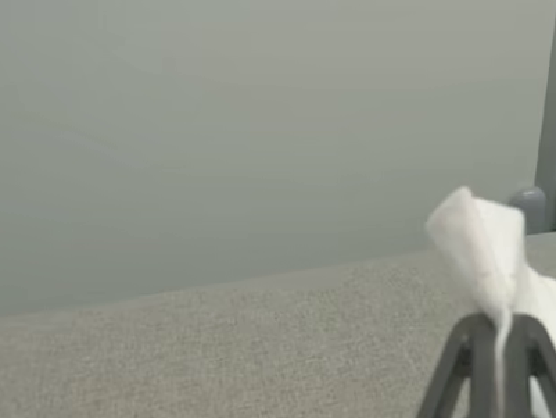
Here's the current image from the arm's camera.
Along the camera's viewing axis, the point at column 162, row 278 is 63 centimetres out.
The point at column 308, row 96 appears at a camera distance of 56 centimetres.
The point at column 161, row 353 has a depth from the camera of 31 centimetres.
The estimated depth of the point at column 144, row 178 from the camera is 58 centimetres.
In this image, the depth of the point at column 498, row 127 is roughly 58 centimetres.
